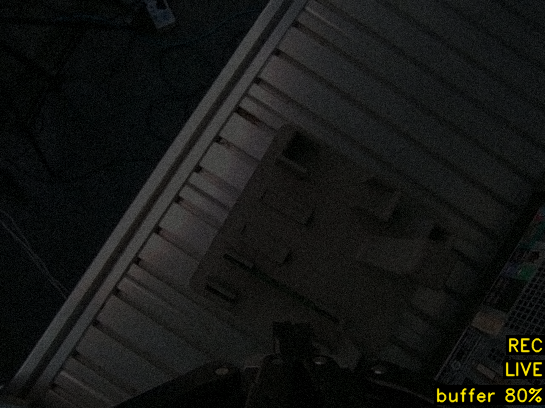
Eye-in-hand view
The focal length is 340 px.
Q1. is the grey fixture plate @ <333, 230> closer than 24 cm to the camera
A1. no

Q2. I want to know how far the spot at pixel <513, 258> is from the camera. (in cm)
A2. In this image, the depth of the spot at pixel <513, 258> is roughly 35.3 cm.

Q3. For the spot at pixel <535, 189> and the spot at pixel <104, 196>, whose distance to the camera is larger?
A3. Between the spot at pixel <535, 189> and the spot at pixel <104, 196>, the object deeper in the scene is the spot at pixel <104, 196>.

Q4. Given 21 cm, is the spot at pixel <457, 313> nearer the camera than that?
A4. no

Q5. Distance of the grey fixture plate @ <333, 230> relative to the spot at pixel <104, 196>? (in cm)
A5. A string stretched from the spot at pixel <104, 196> to the grey fixture plate @ <333, 230> would measure 105.9 cm.

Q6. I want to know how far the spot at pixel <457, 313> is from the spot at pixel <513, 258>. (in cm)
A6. From the spot at pixel <457, 313> to the spot at pixel <513, 258> it is 8.1 cm.

